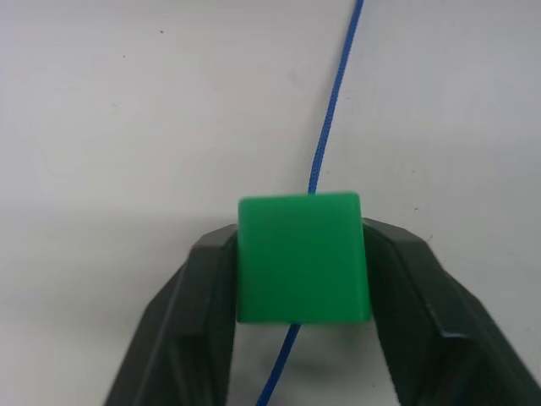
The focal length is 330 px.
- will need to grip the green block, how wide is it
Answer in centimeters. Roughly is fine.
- approx. 3 cm
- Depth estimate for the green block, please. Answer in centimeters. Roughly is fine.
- approx. 8 cm
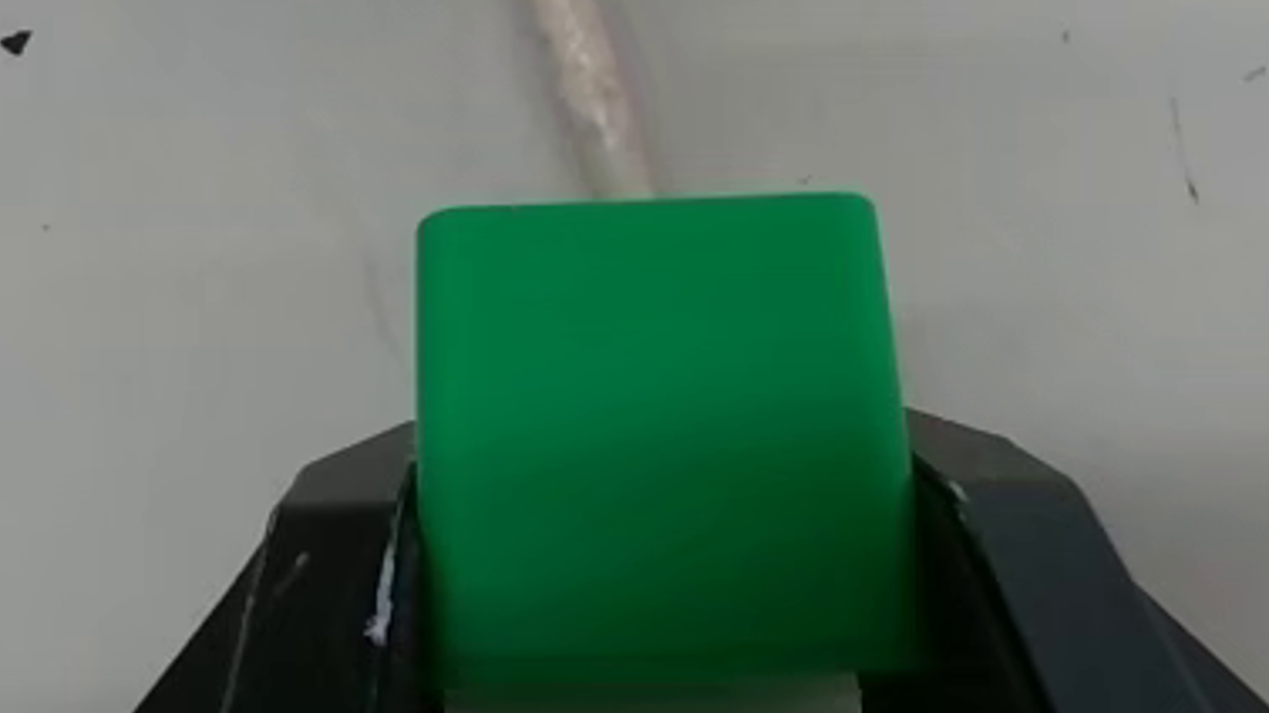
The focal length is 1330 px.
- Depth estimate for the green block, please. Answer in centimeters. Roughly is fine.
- approx. 7 cm
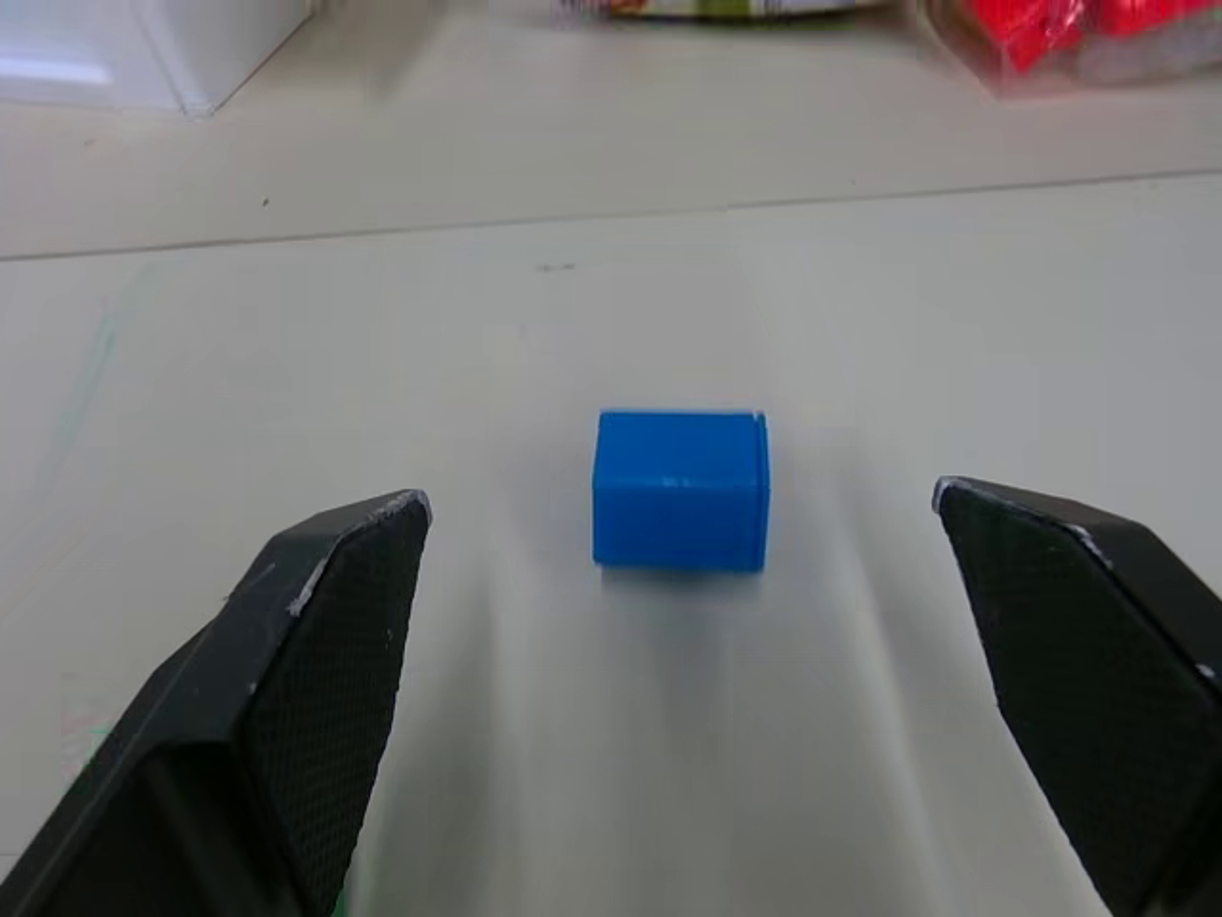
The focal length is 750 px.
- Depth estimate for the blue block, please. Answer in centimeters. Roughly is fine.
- approx. 13 cm
